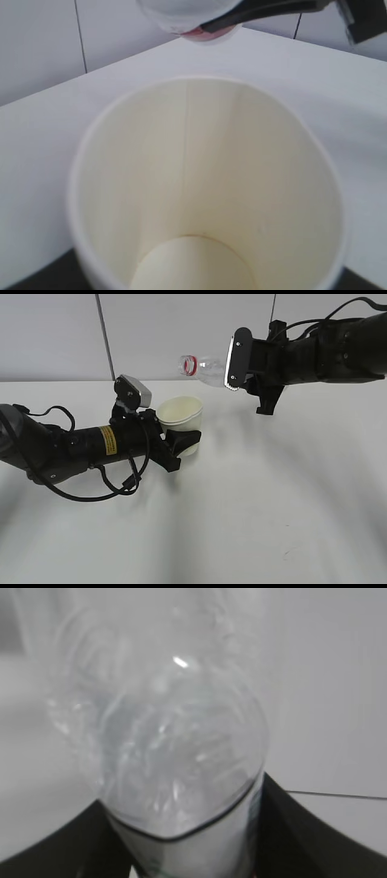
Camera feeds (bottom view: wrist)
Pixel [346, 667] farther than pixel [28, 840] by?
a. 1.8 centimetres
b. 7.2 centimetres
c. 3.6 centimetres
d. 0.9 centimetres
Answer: b.
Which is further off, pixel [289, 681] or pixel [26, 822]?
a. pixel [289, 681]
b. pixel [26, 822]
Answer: a.
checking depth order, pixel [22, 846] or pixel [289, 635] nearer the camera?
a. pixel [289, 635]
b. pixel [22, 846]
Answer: b.
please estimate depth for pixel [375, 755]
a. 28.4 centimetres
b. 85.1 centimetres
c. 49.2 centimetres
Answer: a.
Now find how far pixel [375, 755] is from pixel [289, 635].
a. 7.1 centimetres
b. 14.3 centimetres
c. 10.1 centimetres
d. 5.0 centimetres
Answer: b.
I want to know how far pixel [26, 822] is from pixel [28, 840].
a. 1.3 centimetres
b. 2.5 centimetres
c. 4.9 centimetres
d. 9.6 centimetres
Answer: a.
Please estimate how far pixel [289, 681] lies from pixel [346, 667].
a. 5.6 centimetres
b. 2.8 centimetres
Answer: a.
